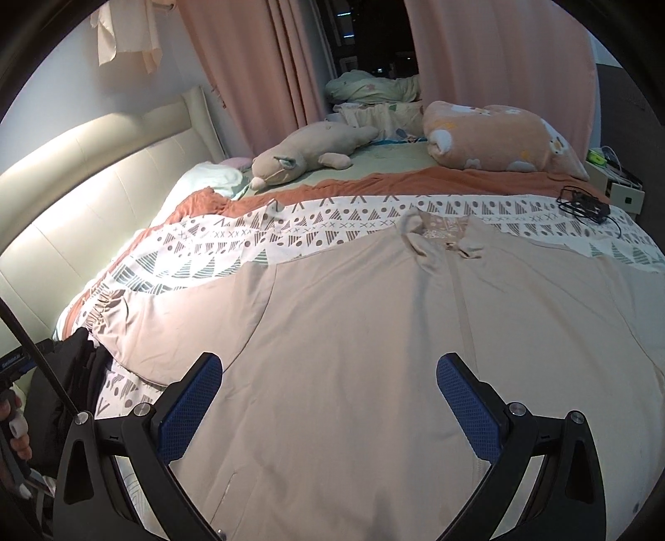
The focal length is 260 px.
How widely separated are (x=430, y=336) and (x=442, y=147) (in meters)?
0.74

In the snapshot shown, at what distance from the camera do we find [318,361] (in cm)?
36.7

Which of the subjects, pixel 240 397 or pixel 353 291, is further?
pixel 353 291

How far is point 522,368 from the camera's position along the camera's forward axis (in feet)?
0.87

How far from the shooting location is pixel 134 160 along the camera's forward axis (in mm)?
888

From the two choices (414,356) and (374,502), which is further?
(414,356)

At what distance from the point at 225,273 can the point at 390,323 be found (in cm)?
41.7

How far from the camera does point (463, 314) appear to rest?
0.36 metres

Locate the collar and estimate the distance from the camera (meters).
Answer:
[441,241], 0.514 meters

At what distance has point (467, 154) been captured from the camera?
746 mm

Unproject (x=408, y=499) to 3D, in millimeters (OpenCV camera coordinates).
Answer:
(81, 214, 193)

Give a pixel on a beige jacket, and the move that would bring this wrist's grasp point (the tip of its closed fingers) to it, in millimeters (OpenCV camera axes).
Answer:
(353, 333), offset (38, 36, 262)

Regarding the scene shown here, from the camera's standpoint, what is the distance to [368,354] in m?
0.36

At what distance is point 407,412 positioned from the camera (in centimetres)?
27.7

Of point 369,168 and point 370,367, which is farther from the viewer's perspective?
point 369,168

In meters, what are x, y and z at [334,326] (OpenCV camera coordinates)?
(0.010, 0.064, 0.411)

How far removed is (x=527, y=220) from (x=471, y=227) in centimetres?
17.0

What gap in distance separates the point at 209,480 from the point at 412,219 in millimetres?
627

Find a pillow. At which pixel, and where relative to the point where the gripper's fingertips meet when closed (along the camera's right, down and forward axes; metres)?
(499, 137), offset (0.603, -0.553, 0.556)

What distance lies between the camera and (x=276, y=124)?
1.35 meters
